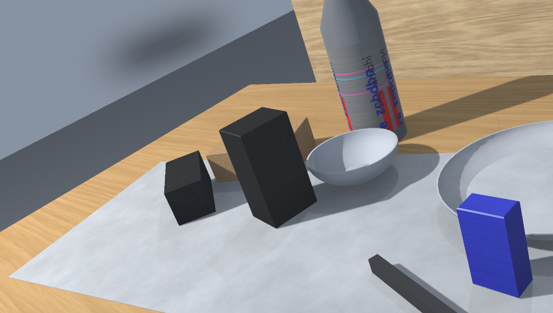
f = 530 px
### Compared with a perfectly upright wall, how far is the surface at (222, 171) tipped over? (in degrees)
0°

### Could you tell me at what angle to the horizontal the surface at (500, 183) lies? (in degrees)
0°

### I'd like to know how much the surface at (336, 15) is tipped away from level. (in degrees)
65°

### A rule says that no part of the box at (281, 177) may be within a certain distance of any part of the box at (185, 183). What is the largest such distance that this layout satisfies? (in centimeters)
5.7 cm

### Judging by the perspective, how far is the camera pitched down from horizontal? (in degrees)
22°

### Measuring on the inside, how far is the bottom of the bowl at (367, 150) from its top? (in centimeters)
2.9 cm

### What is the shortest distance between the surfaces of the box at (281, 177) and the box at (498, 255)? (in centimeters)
19.3 cm

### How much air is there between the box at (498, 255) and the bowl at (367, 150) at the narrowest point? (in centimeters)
15.1 cm

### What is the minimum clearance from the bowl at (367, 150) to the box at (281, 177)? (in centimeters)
0.8 cm

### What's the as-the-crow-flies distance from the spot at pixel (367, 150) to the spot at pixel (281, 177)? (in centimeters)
11.9 cm

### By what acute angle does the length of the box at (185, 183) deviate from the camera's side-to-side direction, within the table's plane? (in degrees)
79°

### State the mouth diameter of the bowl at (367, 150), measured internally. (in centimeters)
9.0 cm

